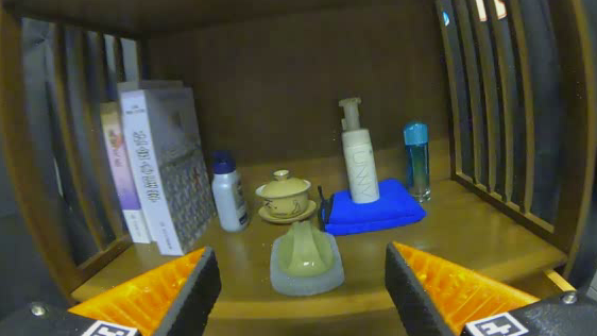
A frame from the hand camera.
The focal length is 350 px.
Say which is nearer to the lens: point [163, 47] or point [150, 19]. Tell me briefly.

In the depth comparison of point [163, 47] and point [150, 19], the closer one is point [150, 19].

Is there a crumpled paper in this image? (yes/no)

No.

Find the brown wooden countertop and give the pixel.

[479, 235]

